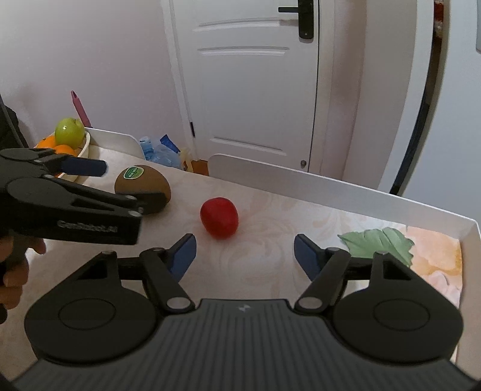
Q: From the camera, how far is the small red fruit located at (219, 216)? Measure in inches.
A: I'd estimate 6.6 inches.
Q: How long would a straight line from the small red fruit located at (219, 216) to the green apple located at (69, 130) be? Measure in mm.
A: Roughly 273 millimetres in a straight line.
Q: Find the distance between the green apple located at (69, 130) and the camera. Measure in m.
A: 0.248 metres.
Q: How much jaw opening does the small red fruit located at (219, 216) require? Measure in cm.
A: Probably around 2.8 centimetres.
